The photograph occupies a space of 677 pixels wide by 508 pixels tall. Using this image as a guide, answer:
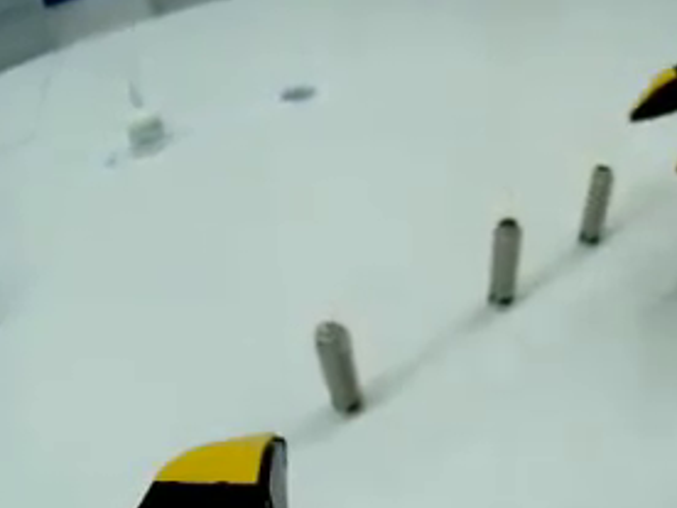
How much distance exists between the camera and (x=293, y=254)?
350 millimetres

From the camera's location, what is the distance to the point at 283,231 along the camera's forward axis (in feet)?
1.21

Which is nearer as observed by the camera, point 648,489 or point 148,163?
point 648,489

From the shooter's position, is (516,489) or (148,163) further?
(148,163)

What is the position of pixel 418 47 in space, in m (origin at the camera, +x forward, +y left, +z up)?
(0.633, -0.095, 0.266)

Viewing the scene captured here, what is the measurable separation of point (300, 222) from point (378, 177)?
3.01 inches

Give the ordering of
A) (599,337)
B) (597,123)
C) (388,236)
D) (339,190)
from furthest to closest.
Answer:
(597,123) → (339,190) → (388,236) → (599,337)

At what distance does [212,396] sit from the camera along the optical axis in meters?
0.27

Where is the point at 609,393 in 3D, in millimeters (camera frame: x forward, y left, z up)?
(234, -134, -76)

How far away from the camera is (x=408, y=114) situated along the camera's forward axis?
1.605 feet

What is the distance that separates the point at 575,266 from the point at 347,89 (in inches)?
13.17

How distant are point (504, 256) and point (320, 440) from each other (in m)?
0.14

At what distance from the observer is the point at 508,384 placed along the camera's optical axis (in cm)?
25.1

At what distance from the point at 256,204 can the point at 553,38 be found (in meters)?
0.51

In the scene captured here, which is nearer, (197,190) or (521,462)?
(521,462)

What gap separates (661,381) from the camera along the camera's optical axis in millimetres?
231

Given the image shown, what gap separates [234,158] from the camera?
0.46m

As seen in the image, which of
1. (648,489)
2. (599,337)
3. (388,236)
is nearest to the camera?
(648,489)

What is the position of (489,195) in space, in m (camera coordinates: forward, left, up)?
(0.374, -0.112, 0.044)

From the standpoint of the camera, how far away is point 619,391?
0.766ft

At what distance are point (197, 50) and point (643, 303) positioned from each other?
68.3 cm

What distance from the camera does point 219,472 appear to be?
9.5 centimetres

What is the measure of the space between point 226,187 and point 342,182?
0.10m
